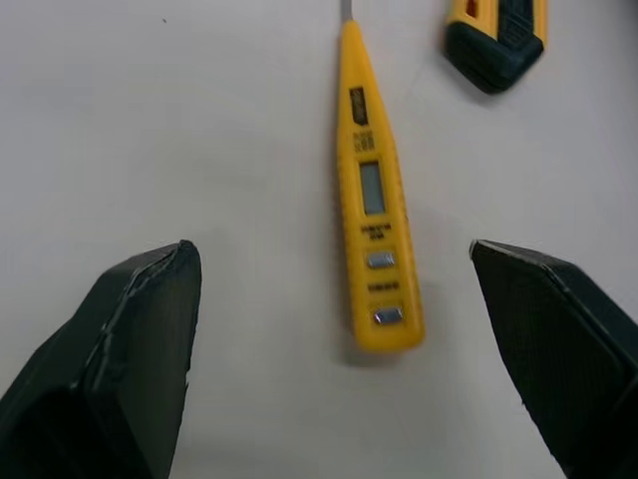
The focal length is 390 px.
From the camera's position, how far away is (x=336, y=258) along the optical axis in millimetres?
127

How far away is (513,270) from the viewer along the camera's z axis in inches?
3.14

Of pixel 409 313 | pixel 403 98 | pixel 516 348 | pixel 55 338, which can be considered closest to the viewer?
pixel 55 338

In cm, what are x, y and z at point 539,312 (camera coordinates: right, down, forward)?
(4.1, 1.3, 7.1)

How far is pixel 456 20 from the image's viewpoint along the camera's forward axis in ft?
0.48

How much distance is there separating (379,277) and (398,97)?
0.08m

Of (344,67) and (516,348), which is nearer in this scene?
(516,348)

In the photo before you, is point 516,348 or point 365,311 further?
point 365,311

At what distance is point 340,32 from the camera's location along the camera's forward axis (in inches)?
6.13

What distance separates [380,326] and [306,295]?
0.03 m

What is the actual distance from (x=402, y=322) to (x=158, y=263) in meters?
0.07

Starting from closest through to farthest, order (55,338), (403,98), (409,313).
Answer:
(55,338) < (409,313) < (403,98)

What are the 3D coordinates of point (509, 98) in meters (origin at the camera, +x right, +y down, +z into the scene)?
(0.077, -0.057, 0.155)

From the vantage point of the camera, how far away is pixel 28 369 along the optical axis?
5.6 cm

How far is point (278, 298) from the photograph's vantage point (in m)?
0.12

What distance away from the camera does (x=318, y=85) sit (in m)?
0.15

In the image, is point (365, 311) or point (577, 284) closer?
point (577, 284)

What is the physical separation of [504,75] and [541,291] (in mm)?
104

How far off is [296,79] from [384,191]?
0.06m

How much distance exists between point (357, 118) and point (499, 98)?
0.07 metres

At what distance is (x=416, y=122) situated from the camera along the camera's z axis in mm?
147

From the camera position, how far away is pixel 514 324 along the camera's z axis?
3.19 inches

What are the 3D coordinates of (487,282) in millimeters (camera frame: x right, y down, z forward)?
(41, 10, 94)
